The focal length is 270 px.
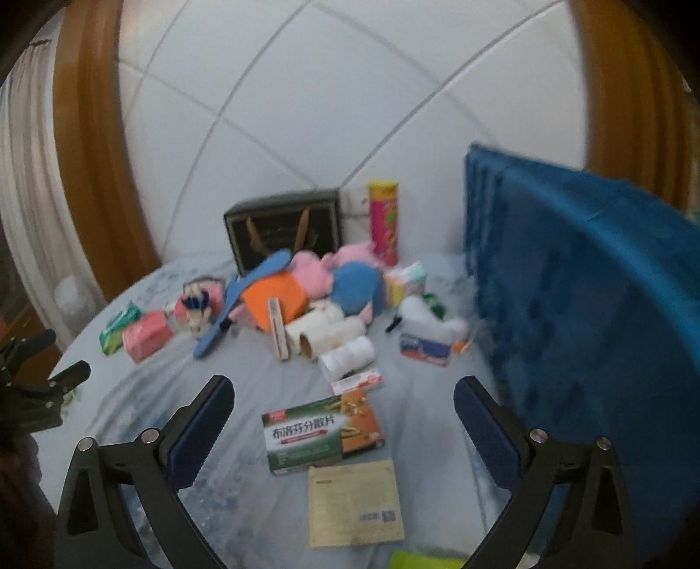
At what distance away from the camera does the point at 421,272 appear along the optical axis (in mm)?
469

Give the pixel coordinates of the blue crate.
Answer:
(591, 328)

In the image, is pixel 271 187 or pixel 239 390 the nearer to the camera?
pixel 239 390

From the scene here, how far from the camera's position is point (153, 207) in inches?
30.61

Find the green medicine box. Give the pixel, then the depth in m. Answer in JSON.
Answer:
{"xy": [322, 433], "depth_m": 0.301}

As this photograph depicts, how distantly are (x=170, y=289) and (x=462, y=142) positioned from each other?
0.892 metres

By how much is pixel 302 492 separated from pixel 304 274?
357 millimetres

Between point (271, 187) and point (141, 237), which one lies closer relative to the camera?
point (271, 187)

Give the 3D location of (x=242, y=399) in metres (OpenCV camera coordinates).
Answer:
(-0.156, 0.154, 0.369)

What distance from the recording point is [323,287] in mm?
491

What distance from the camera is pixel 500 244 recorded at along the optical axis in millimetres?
267

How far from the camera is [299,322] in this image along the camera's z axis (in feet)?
1.410

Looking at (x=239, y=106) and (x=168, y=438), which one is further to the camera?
(x=239, y=106)

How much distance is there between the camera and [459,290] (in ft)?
1.788

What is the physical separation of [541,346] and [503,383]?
96 mm

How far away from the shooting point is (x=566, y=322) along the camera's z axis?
0.443ft

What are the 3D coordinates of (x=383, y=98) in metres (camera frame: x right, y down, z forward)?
(0.093, -0.478, 0.514)

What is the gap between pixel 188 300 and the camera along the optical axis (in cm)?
45.5

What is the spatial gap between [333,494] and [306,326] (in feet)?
0.846

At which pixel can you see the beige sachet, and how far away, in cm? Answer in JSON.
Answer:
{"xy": [355, 501], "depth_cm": 22.9}
